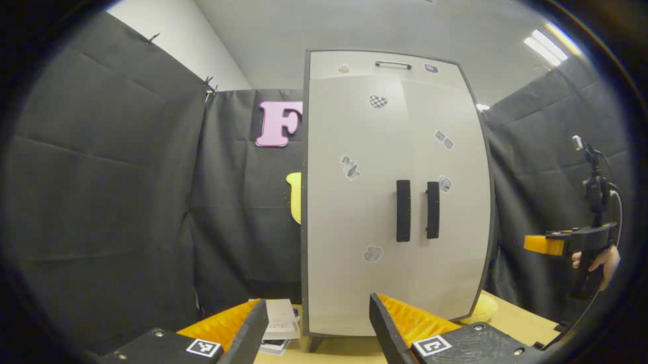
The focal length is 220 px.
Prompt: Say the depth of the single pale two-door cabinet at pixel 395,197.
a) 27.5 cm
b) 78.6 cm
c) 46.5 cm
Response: c

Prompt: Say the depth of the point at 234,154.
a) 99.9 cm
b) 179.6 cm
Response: a

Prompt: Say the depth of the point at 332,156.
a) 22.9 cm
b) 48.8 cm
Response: b

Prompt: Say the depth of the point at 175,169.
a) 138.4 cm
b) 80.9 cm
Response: b

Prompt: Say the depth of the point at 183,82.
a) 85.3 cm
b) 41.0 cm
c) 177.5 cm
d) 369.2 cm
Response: a

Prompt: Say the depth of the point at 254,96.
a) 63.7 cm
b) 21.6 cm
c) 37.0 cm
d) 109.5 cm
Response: d

